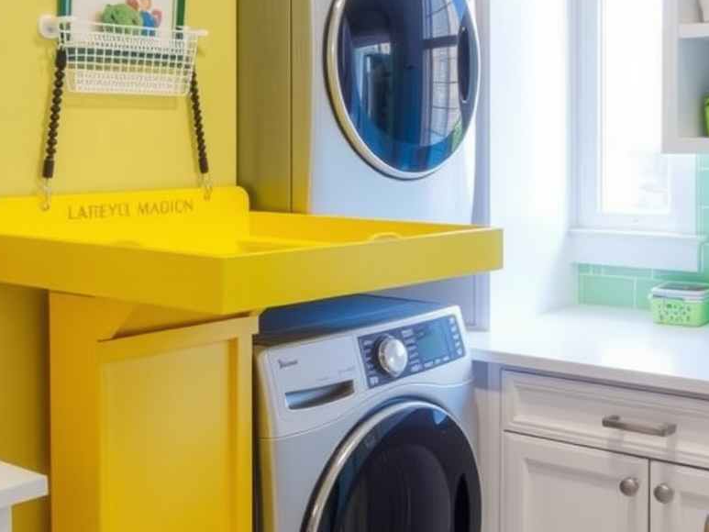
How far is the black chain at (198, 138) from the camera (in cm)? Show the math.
Opposite edges: (192, 71), (207, 193)
Real size: about 27.6 cm
Size in the image = sqrt((207 - 192)^2 + (193 - 71)^2) = 123 px
Focal length: about 1110 px
Distance from the camera = focal length * real size / size in the image = 1110 * 27.6 / 123 = 249.1 cm
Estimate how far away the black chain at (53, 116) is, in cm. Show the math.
Opposite edges: (62, 44), (44, 206)
Real size: about 32.2 cm
Size in the image = sqrt((62 - 44)^2 + (206 - 44)^2) = 163 px
Distance from the camera = focal length * real size / size in the image = 1110 * 32.2 / 163 = 219.3 cm
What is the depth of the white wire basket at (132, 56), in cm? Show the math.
Opposite edges: (38, 22), (207, 35)
Real size: about 35.2 cm
Size in the image = sqrt((207 - 38)^2 + (35 - 22)^2) = 169 px
Distance from the camera = focal length * real size / size in the image = 1110 * 35.2 / 169 = 231.2 cm
